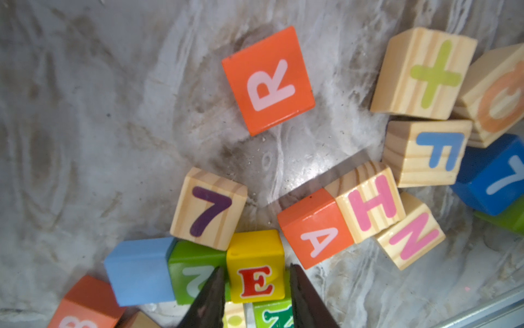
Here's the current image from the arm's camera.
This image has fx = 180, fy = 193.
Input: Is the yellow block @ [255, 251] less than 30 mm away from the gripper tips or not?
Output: yes
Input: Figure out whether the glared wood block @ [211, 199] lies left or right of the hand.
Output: left
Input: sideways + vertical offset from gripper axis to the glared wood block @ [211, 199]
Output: left 2.2 cm, up 3.8 cm
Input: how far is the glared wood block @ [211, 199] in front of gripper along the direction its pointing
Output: 0.8 cm
